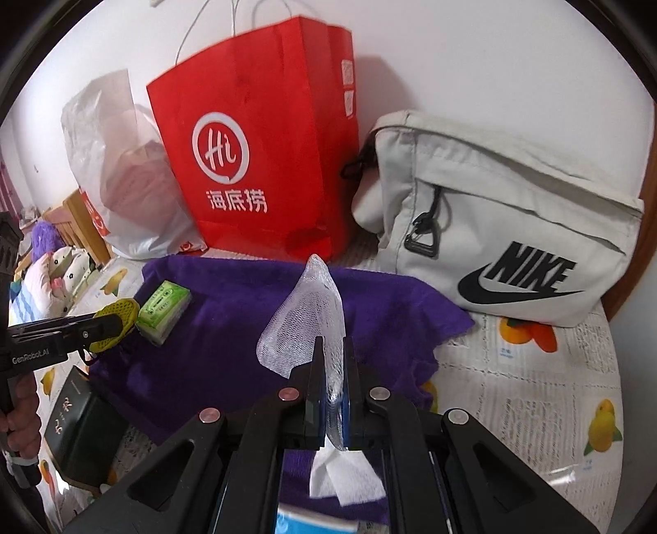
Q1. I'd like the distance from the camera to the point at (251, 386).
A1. 204 mm

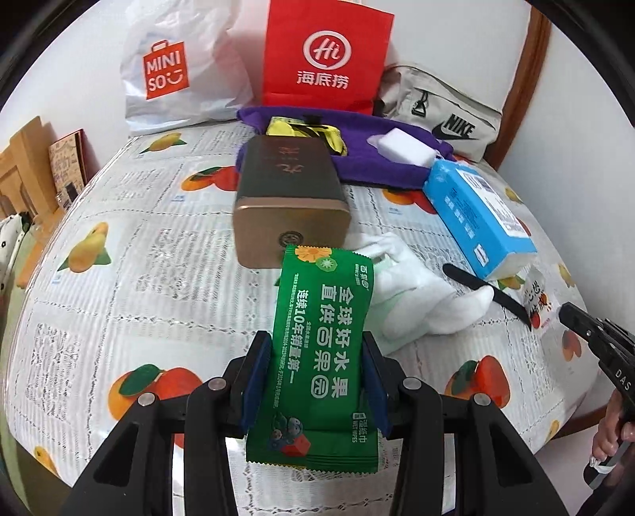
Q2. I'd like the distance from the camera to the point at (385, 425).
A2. 64 mm

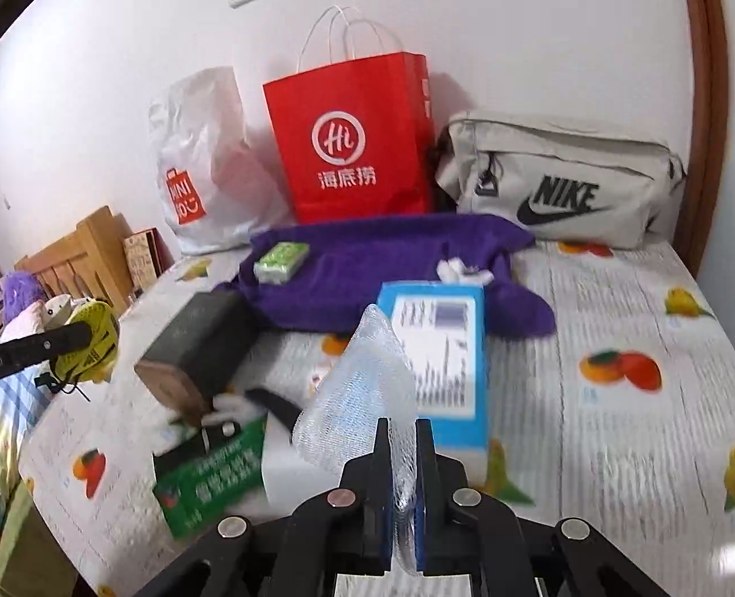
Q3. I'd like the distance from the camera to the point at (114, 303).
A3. 957 mm

